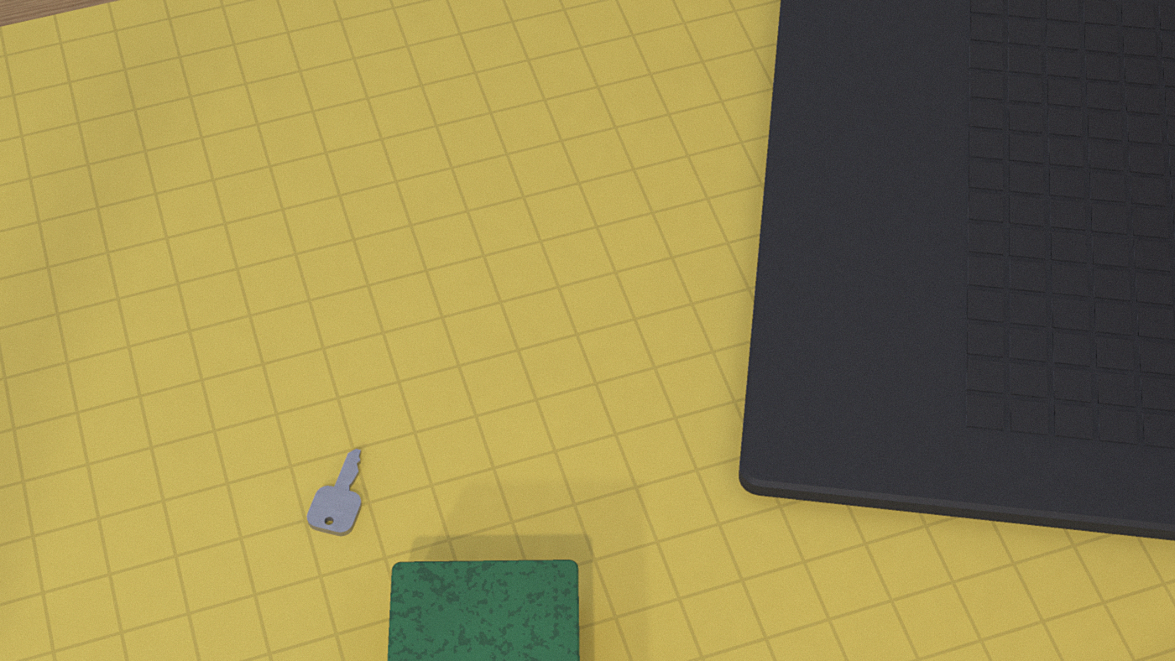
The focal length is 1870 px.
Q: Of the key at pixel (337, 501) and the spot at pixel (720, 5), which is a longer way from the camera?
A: The spot at pixel (720, 5).
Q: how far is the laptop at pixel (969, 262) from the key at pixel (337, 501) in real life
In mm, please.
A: Approximately 306 mm.
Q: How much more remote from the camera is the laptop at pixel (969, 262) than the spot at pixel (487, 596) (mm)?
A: Approximately 121 mm.
